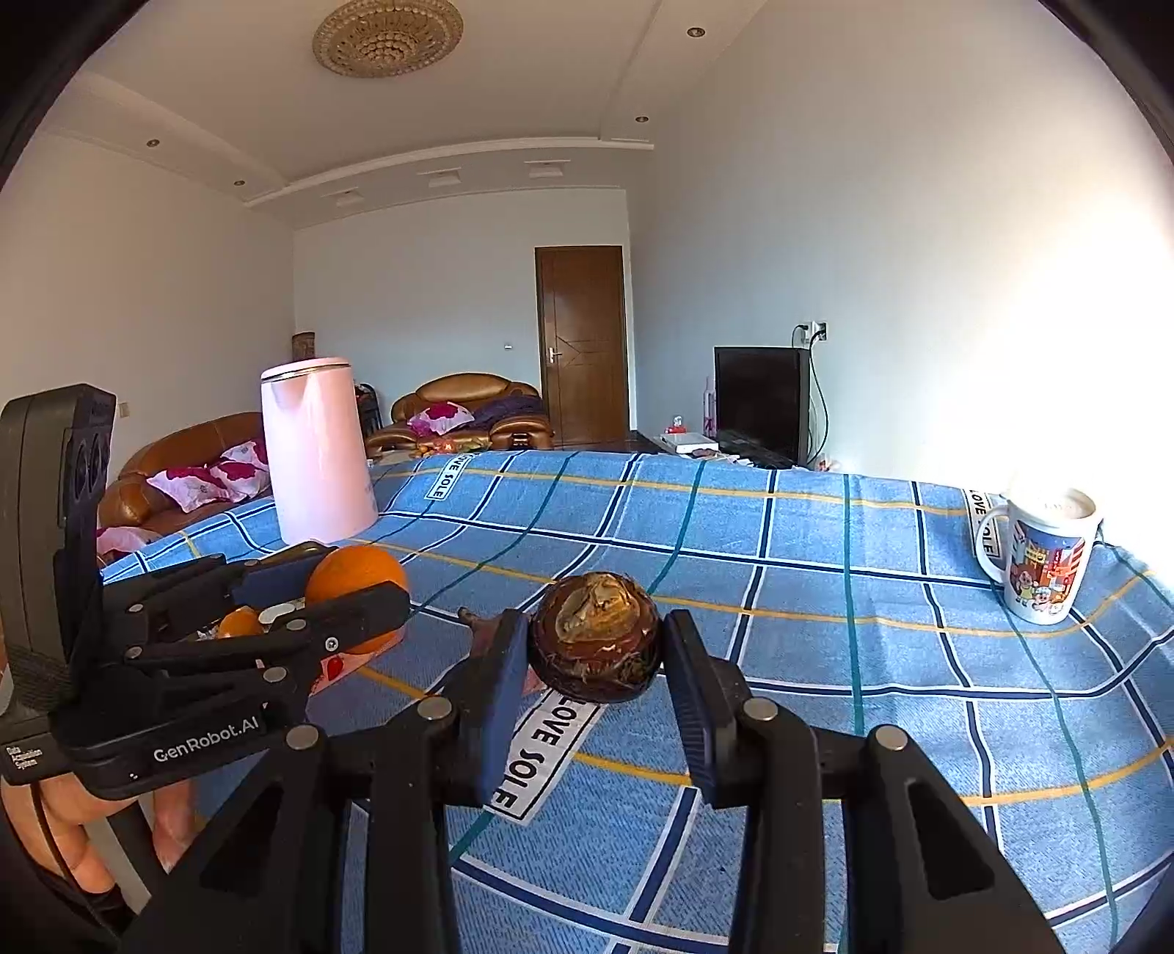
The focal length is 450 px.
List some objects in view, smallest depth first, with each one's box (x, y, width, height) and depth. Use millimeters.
1. orange fruit: [305, 545, 104, 110], 157 mm
2. pink kettle: [260, 358, 117, 187], 458 mm
3. black television: [715, 347, 95, 120], 1725 mm
4. pink and white pillow: [407, 402, 68, 35], 3447 mm
5. brown leather sofa: [366, 373, 187, 83], 3808 mm
6. brown wooden door: [536, 246, 93, 199], 4323 mm

